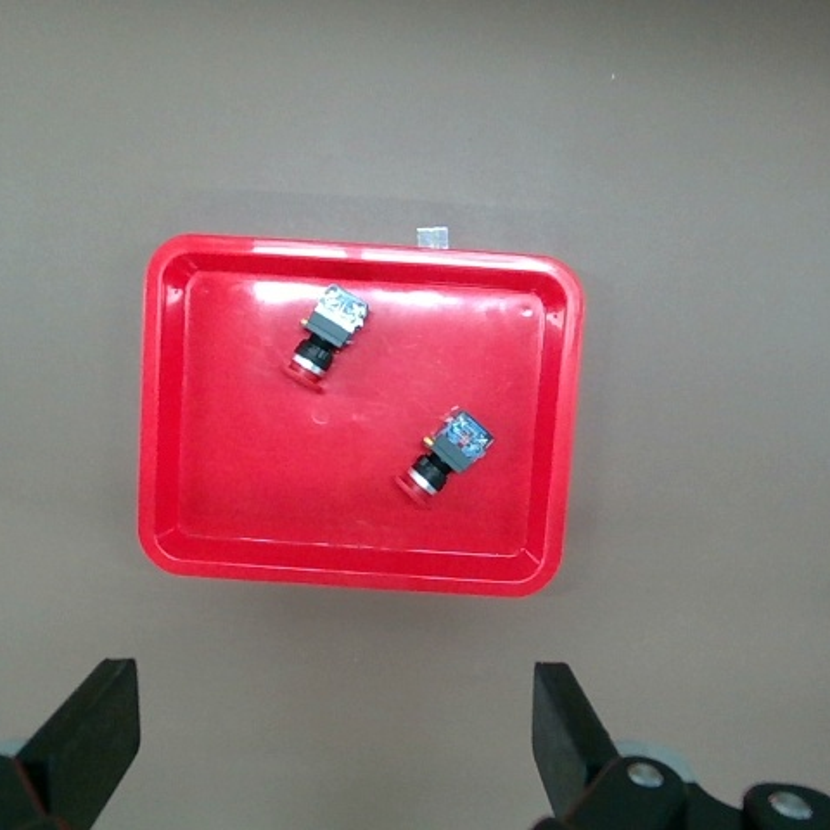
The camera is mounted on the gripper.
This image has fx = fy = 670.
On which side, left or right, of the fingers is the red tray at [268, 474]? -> left
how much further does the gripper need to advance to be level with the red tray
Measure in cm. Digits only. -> 38.3
